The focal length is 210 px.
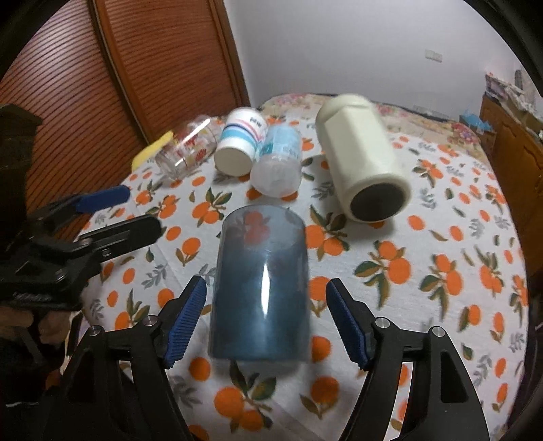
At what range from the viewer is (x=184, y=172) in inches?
11.76

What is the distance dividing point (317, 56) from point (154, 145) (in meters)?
1.852

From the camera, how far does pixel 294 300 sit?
113mm

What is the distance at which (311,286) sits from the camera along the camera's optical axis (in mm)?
167

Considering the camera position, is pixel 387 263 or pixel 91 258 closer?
pixel 91 258

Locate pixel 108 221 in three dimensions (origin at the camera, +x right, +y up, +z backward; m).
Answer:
(-0.267, 0.006, -0.281)

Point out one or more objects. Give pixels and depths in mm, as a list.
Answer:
- translucent blue cup (261, 288): 110 mm
- orange-print tablecloth (424, 288): 139 mm

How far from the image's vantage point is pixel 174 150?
10.91 inches

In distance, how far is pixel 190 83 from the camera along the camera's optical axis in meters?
0.825

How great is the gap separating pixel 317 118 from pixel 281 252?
7.41 inches

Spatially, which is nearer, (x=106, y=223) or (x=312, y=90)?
(x=106, y=223)

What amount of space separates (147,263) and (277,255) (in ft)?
0.558

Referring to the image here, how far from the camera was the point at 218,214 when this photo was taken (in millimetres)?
239

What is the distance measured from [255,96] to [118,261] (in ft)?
8.188

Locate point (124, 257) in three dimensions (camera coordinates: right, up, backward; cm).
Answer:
(-18.4, -4.2, -22.3)

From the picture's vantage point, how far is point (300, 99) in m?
1.137

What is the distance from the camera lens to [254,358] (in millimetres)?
91

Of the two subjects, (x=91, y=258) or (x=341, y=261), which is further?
(x=341, y=261)
